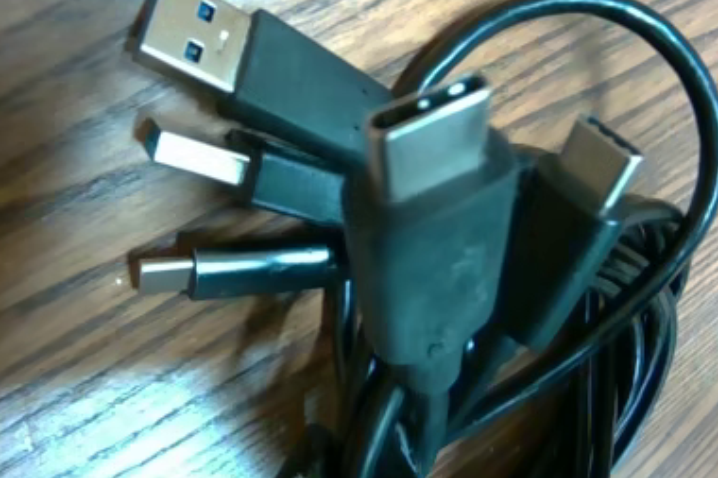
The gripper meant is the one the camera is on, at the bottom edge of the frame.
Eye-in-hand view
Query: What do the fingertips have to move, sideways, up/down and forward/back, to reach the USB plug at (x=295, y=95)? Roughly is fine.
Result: 0 in to the left; 2 in up; 1 in forward
